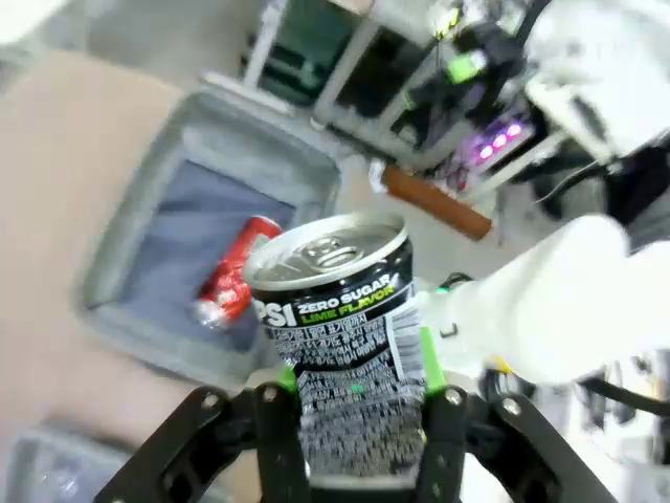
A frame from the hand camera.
What is the distance between the camera and the dark can near (338, 303), in millimeters? Digits only. 100
From where this photo was taken, how far away is the surface at (549, 223), in millimeters? Digits only. 1876
From the dark can near (338, 303), how far is the surface at (414, 446), in millimeters? Digits only. 53
the depth at the surface at (422, 173), in millimeters? Digits only. 1464
which is deeper the surface at (27, 309) or the surface at (414, 446) surface at (27, 309)
What's the depth of the surface at (379, 346) in this frame, in millimeters? Digits only. 107
Estimate depth: the surface at (495, 163). I need it in millimeters. Digits only. 1402
